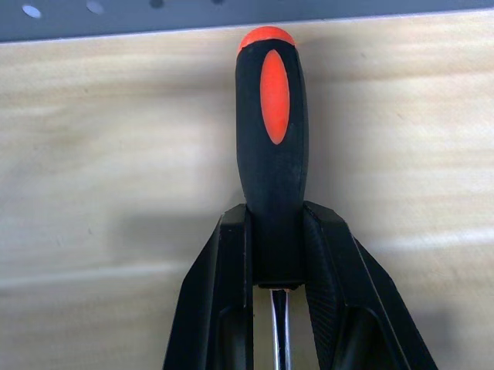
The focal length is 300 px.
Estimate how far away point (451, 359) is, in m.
0.093
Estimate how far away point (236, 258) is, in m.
0.069
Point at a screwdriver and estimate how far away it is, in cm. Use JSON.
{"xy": [270, 131], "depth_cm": 9.1}
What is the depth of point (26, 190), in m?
0.111
